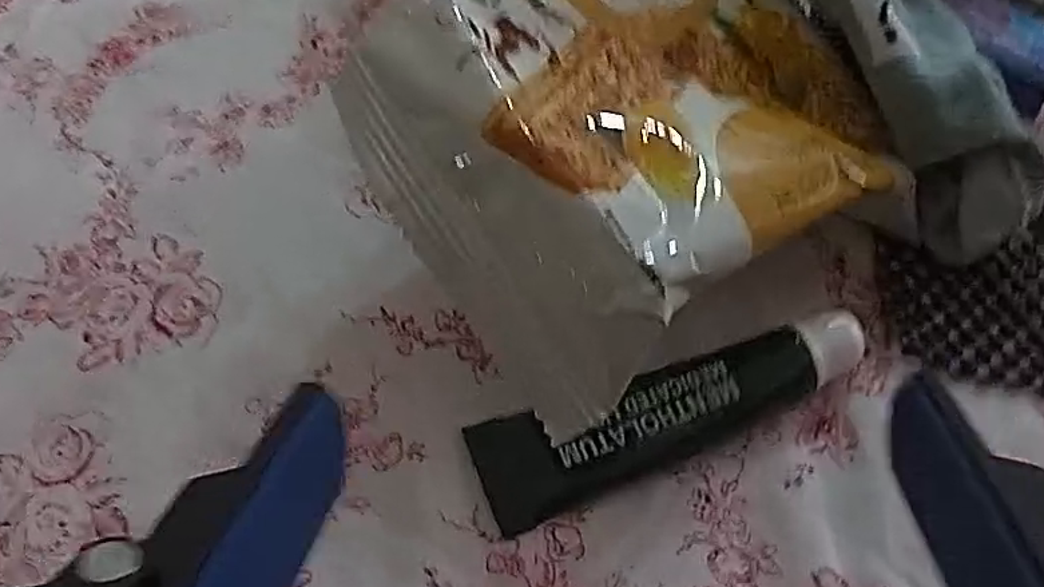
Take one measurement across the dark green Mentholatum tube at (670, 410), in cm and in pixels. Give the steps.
Physical span ≈ 1.9 cm
Edge pixels: (657, 369), (686, 461)
Span in the image = √((686 − 657)² + (461 − 369)²) = 96 px
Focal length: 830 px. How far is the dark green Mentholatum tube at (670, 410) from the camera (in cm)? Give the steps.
Distance = focal length × physical span / span in the image = 830 × 1.9 / 96 = 16.4 cm
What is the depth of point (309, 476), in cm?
10.0
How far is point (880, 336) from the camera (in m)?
0.178
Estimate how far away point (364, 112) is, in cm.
14.8
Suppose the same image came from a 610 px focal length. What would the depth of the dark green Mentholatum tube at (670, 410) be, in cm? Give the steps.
Distance = focal length × physical span / span in the image = 610 × 1.9 / 96 = 12.1 cm
